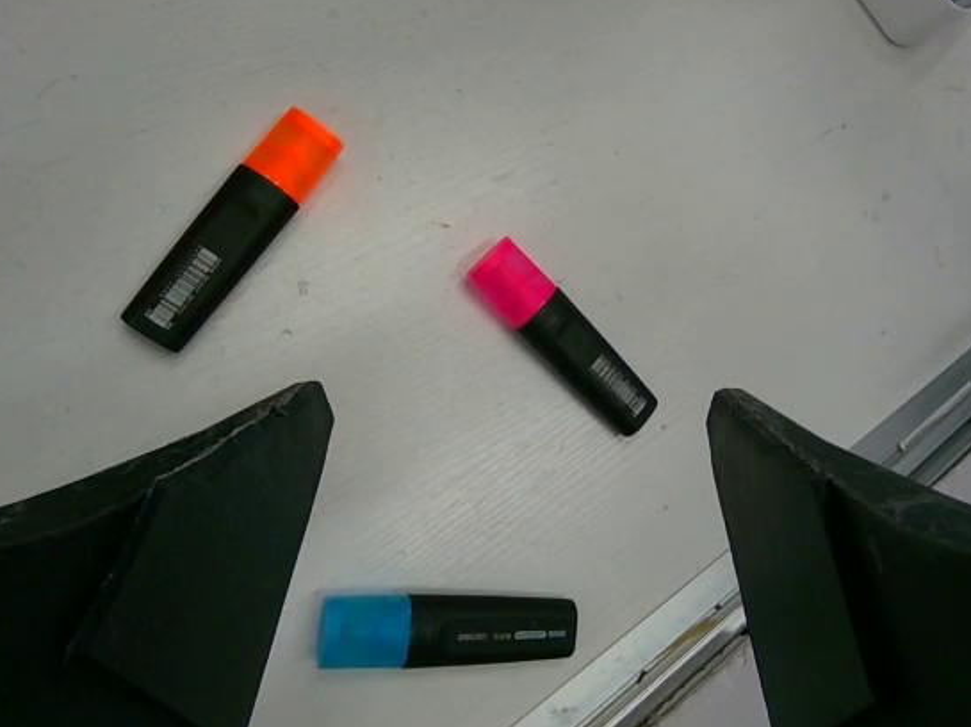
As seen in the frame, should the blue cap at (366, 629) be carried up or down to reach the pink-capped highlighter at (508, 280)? Up.
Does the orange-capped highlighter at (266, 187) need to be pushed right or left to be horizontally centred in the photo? Right.
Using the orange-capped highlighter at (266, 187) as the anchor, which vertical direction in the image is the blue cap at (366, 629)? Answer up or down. Down.
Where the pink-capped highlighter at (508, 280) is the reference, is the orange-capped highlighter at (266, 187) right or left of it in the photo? Left.
